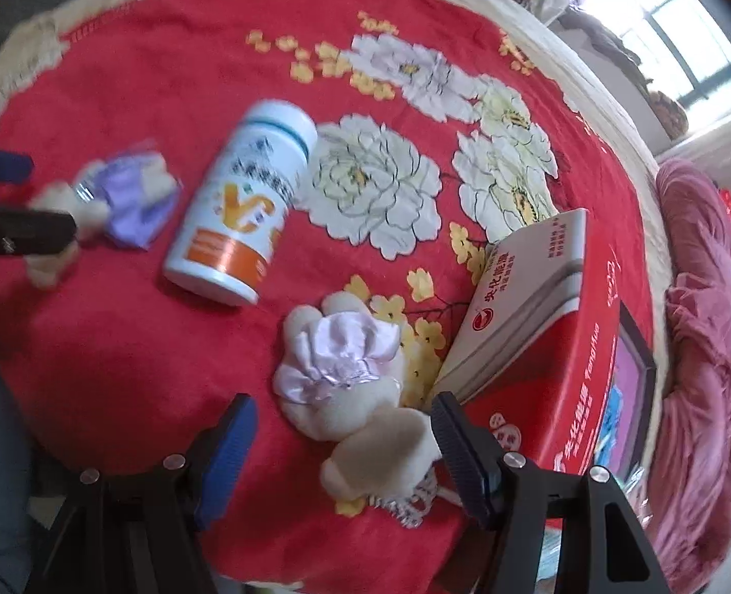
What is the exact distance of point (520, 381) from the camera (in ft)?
0.40

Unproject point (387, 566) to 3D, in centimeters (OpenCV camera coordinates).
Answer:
(1.6, 15.4, 13.2)

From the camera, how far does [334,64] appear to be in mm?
226

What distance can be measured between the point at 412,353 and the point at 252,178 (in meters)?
0.13

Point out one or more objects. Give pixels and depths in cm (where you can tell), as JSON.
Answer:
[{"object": "dark-framed tray", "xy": [630, 382]}, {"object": "pink quilt", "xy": [697, 315]}, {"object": "blurred purple bunny", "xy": [113, 203], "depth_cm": 11.4}, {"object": "lilac ruffled dress", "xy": [344, 382], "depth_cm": 12.8}]

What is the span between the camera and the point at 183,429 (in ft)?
0.38

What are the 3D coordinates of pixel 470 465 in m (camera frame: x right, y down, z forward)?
(0.030, 0.046, 0.076)

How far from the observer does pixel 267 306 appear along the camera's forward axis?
0.515 ft

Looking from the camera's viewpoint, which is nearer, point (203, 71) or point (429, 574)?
point (429, 574)

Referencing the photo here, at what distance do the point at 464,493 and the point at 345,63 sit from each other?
12.59 inches

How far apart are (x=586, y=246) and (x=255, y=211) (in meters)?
0.17

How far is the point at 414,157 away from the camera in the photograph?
0.707 ft

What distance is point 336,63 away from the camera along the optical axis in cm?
22.9

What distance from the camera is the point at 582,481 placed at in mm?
63

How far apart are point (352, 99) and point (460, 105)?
5.14 inches

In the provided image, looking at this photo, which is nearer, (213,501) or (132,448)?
(213,501)

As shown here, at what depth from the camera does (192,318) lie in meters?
0.14

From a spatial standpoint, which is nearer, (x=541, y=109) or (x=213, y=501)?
(x=213, y=501)
